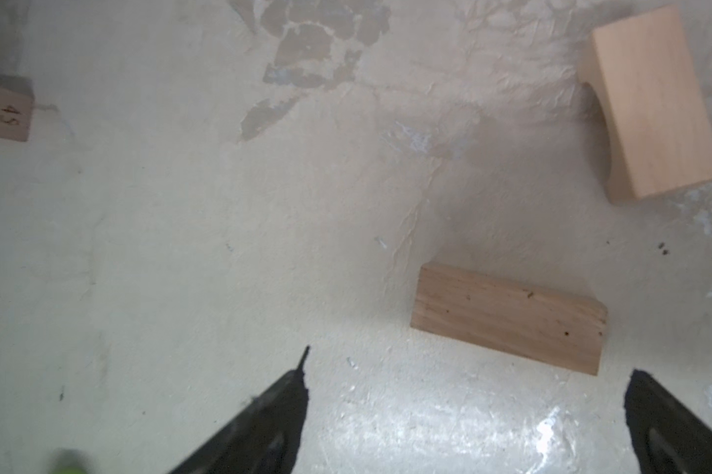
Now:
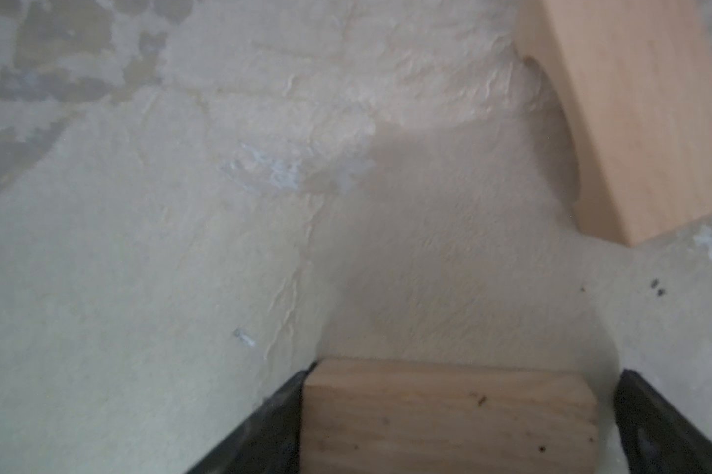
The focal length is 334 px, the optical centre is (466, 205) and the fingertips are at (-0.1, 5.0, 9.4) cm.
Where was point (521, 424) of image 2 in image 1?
[554, 314]
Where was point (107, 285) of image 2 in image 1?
[305, 198]
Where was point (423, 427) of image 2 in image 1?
[490, 305]
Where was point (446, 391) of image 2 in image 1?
[508, 285]
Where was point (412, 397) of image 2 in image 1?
[486, 285]
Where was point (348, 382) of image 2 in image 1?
[447, 271]
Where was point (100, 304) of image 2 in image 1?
[299, 209]
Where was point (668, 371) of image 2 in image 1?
[666, 310]
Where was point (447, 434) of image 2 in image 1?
[505, 312]
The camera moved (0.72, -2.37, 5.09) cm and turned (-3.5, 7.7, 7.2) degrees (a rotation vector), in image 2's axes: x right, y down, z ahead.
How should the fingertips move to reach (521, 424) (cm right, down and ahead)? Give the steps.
In image 1: (554, 314)
Lens distortion: small
Without the rotation = (554, 314) rotated by (3.5, -7.7, -7.2) degrees = (517, 281)
Shift in y = 281 − 424 = -143 px
Pixels from centre = 281 − 205 = 76 px
Depth = (focal length × move down − pixels from centre × move ahead) / shift = (334 × (-2.37) − 76 × 5.09) / (-143) = (-791.58 − 386.84) / (-143) = -1178.42 / (-143) = 8.2 cm
Right of the camera ≈ 1.3 cm
Down from the camera ≈ 5.1 cm
Offset = (right, down, depth) − fingertips = (1.3, 5.1, 8.2) − (-0.1, 5.0, 9.4) = (1.4, 0.1, -1.2) cm
Would closing now pinch that exact spot? yes
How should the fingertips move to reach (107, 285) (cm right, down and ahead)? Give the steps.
In image 1: (305, 198)
Lens distortion: small
Without the rotation = (305, 198) rotated by (3.5, -7.7, -7.2) degrees = (244, 201)
Shift in x = 244 − 107 = 137 px
Pixels from centre = 244 − 466 = -222 px
Depth = (focal length × move right − pixels from centre × move ahead) / shift = (334 × 0.72 − (-222) × 5.09) / 137 = (240.48 − (-1129.98)) / 137 = 1370.46 / 137 = 10.0 cm
Right of the camera ≈ -10.8 cm
Down from the camera ≈ 2.2 cm
Offset = (right, down, depth) − fingertips = (-10.8, 2.2, 10.0) − (-0.1, 5.0, 9.4) = (-10.7, -2.8, 0.6) cm
Would closing now pinch that exact spot? no
